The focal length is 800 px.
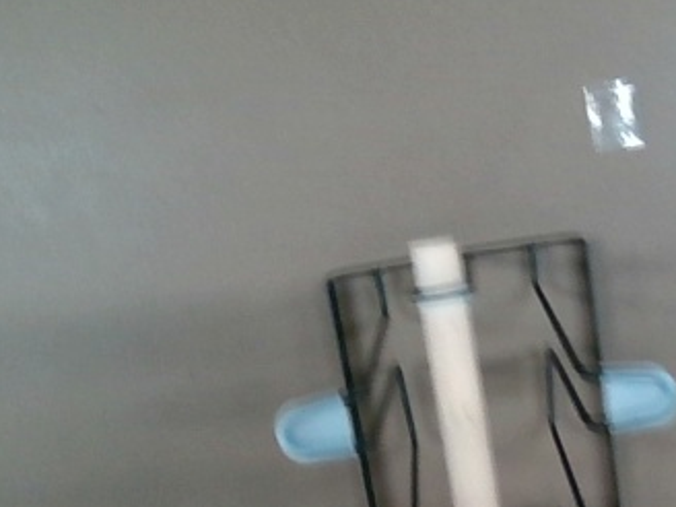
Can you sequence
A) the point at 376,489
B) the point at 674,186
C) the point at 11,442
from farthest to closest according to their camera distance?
the point at 11,442 > the point at 376,489 > the point at 674,186

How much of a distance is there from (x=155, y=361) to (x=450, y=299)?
0.244m

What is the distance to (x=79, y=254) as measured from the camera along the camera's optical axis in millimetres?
437

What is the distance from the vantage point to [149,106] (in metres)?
0.426

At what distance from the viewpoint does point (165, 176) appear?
1.399 feet

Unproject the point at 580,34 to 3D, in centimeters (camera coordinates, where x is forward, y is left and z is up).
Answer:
(38.7, -11.7, 10.6)

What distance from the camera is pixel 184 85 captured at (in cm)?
42.2

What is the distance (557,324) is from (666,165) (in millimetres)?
95

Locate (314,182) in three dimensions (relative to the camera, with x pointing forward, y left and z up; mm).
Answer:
(414, 11, 35)

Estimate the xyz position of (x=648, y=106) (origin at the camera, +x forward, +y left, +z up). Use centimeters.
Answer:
(38.3, -15.1, 7.2)

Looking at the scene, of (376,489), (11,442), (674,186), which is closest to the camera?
(674,186)

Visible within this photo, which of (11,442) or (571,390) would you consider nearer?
(571,390)

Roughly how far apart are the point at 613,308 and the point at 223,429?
21.4cm

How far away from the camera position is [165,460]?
1.433ft

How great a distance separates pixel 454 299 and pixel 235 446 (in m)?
0.236

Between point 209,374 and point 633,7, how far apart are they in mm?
281

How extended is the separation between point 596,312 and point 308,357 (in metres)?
0.151

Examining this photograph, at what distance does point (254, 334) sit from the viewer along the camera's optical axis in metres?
0.424

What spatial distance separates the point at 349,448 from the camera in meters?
0.261

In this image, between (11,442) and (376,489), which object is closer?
(376,489)

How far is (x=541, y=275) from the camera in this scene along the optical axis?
15.61 inches

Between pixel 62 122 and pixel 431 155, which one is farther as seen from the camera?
pixel 62 122

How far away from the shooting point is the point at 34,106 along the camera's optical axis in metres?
0.436
